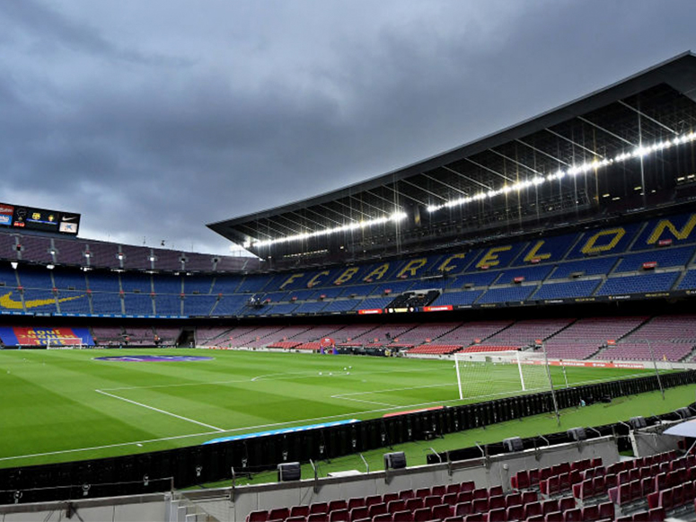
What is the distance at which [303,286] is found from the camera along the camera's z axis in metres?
74.2

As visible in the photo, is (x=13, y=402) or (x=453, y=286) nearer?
(x=13, y=402)

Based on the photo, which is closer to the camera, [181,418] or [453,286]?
[181,418]

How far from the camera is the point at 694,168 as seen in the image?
148 feet

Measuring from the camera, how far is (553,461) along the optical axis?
11.7m

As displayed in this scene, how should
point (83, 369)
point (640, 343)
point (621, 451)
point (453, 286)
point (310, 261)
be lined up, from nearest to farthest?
point (621, 451) < point (83, 369) < point (640, 343) < point (453, 286) < point (310, 261)

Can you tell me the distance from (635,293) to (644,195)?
12.9 m

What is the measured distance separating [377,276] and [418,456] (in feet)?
175

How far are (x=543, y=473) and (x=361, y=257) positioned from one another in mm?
62712

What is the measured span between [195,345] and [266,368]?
144 feet

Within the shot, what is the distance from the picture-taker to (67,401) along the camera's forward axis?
1885 centimetres

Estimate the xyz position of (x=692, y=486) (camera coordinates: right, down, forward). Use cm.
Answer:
(497, 330, 746)

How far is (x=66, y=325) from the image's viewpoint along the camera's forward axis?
66290mm

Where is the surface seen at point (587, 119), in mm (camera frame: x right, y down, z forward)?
(18273, -10924, 38430)

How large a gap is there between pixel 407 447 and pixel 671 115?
36.3 m

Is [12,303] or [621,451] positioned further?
[12,303]

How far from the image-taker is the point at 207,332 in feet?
253

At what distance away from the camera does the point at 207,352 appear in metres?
55.8

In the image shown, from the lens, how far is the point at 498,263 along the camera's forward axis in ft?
180

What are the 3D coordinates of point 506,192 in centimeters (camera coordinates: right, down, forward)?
(1735, -759, 5401)

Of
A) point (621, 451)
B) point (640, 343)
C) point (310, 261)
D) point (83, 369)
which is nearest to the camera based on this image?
point (621, 451)

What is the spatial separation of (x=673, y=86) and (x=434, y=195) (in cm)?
2650

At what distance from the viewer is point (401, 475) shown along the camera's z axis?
9769 mm
